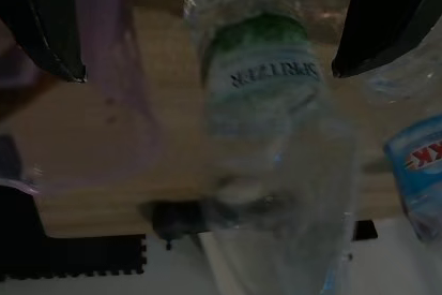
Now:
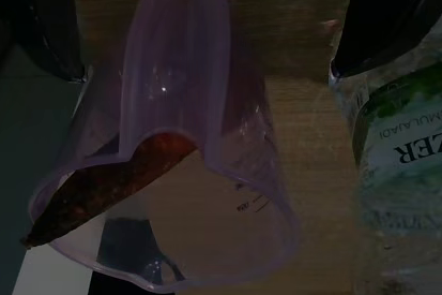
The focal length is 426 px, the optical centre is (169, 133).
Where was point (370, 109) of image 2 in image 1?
[214, 44]
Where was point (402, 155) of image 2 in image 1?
[234, 80]
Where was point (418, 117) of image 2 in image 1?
[247, 53]
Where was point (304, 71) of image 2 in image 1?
[164, 4]
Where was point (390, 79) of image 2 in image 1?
[230, 22]
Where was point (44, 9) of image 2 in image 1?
on the gripper
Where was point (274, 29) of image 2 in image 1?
out of view
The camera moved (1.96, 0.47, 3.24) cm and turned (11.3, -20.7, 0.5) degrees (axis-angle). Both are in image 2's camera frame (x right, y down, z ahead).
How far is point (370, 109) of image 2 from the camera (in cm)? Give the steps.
Match in image 1: (214, 44)
Lens distortion: small
Without the rotation = (214, 44) rotated by (-11.3, 20.7, -0.5) degrees = (380, 124)
Shift in y = 124 - 109 = 15 px
Pixels from centre = 124 - 133 = -9 px
Depth = (focal length × move down - pixels from centre × move ahead) / shift = (426 × 0.47 - (-9) × 3.24) / 15 = (200.22 - (-29.16)) / 15 = 229.38 / 15 = 15.3 cm
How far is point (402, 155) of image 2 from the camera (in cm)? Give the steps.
Match in image 1: (234, 80)
Lens distortion: small
Without the rotation = (234, 80) rotated by (-11.3, 20.7, -0.5) degrees = (408, 163)
Shift in y = 163 - 155 = 8 px, too small to triangulate
Depth ≈ 13.4 cm
